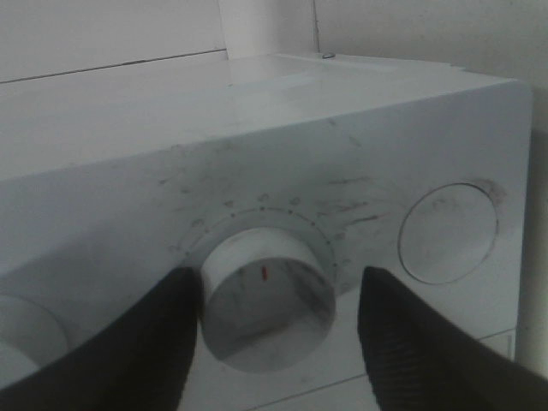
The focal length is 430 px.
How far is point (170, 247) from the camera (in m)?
0.119
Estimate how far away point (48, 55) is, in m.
0.731
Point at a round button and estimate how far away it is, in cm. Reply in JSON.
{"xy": [447, 231], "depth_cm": 13.8}
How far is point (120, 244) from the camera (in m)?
0.116
